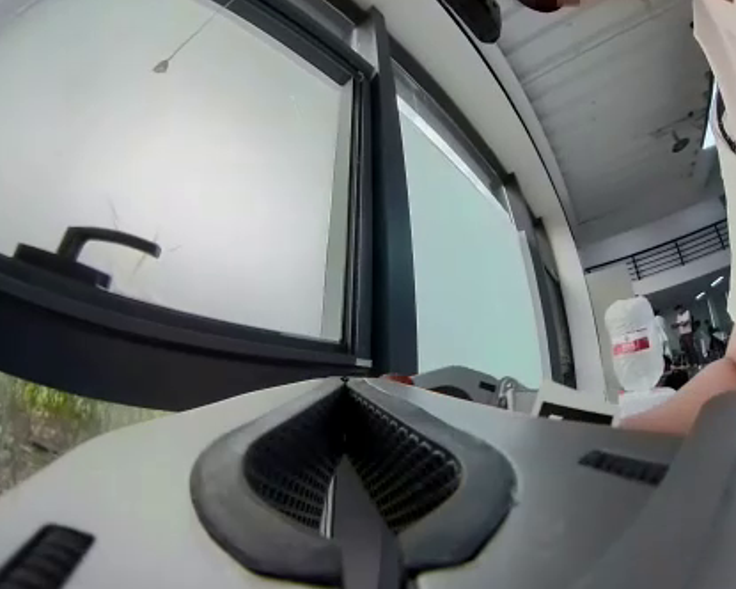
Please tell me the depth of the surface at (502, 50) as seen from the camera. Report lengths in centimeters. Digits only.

125.8

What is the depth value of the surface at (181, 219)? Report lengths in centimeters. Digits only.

31.3

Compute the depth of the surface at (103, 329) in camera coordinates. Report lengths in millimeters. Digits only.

194

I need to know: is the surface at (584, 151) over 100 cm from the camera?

Yes

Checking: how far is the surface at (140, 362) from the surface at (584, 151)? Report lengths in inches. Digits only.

132.6

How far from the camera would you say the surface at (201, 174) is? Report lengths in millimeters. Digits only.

339

